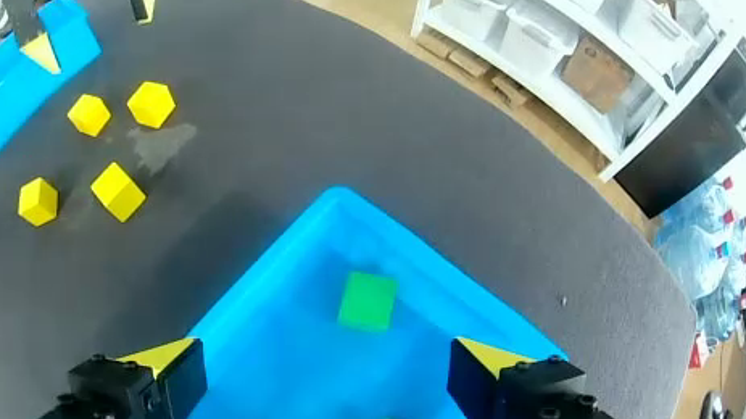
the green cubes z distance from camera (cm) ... 20
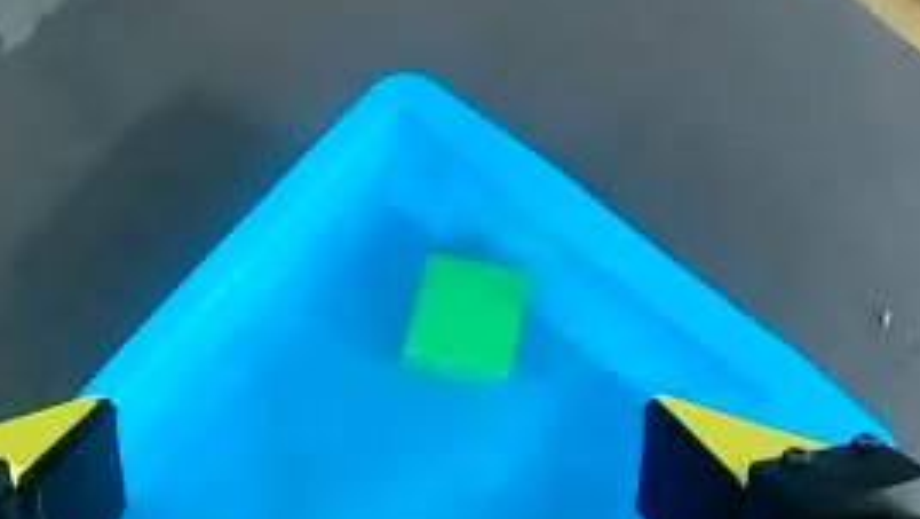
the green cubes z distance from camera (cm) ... 20
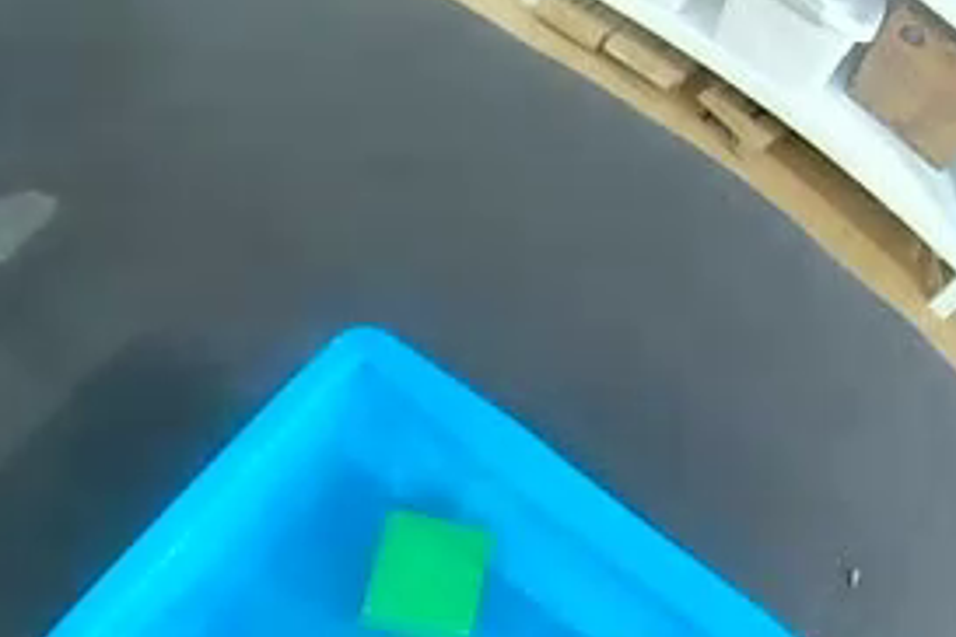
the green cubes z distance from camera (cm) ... 20
